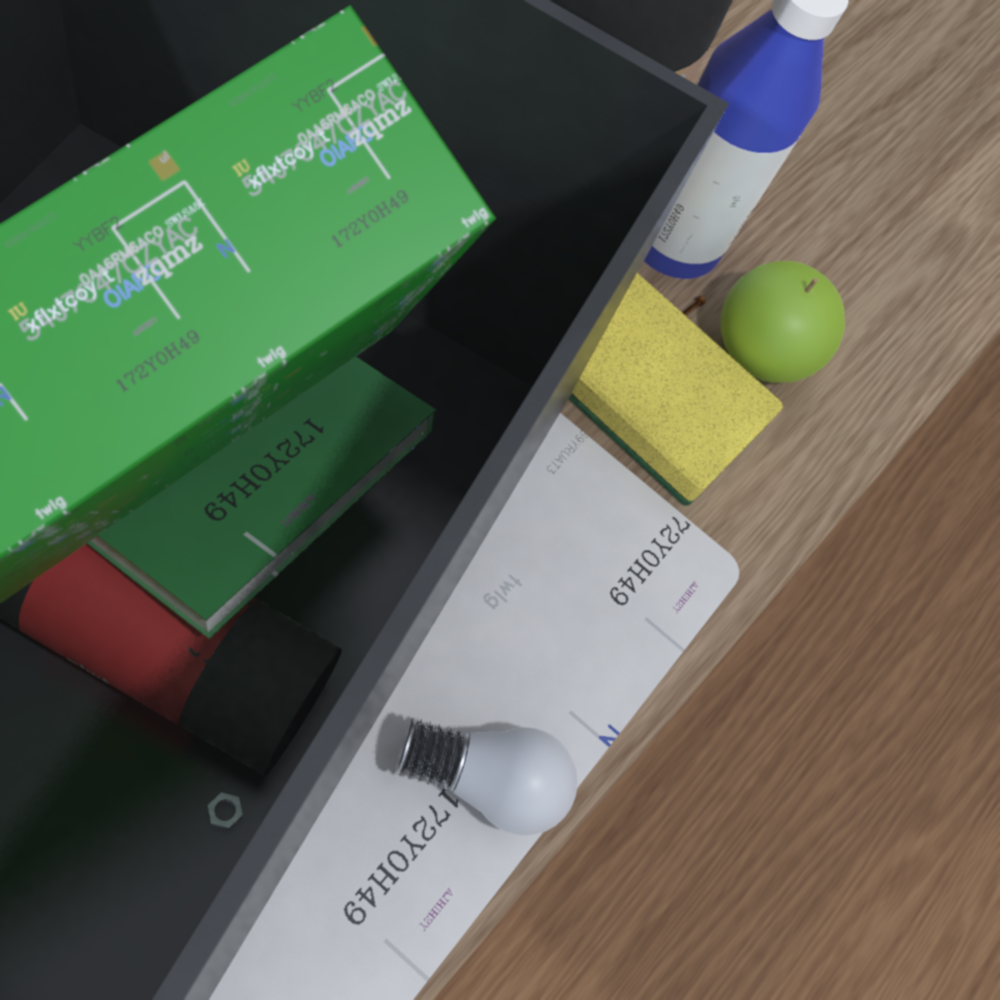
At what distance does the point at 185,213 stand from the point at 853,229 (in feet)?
1.724

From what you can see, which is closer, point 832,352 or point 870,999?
point 832,352

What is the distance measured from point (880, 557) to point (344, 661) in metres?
1.023

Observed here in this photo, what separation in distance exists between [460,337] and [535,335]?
50 mm

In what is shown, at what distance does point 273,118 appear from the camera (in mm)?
276

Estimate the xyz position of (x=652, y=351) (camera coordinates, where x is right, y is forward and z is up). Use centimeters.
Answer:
(7.9, 60.4, 7.7)

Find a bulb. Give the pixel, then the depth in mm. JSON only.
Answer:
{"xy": [496, 772], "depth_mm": 482}

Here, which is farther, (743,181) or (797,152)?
(797,152)

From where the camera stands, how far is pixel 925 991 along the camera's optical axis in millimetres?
1200

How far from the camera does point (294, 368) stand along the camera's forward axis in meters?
0.313

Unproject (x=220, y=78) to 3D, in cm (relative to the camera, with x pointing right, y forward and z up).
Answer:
(-12.6, 52.6, 19.1)

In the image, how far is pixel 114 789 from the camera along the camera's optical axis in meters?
0.483

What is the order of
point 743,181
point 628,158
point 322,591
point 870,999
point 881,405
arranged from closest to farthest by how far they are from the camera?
1. point 628,158
2. point 322,591
3. point 743,181
4. point 881,405
5. point 870,999

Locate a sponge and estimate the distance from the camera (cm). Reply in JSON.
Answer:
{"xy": [671, 394], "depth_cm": 59.5}

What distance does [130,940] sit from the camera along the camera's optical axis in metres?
0.461

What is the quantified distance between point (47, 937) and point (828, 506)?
42.2 centimetres

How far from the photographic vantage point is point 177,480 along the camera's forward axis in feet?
1.514

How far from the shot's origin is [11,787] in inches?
18.69

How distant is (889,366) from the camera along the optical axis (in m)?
0.664
